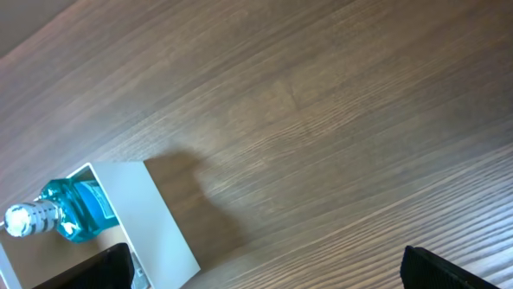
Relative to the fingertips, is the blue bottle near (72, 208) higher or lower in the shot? The blue bottle near (72, 208) is higher in the shot.
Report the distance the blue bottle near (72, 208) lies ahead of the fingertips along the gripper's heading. About 0.18 m, forward only.
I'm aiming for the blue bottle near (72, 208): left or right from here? Left for the blue bottle near (72, 208).
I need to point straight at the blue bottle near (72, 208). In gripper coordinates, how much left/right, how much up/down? Shift 0.22 m to the left and 0.11 m down.
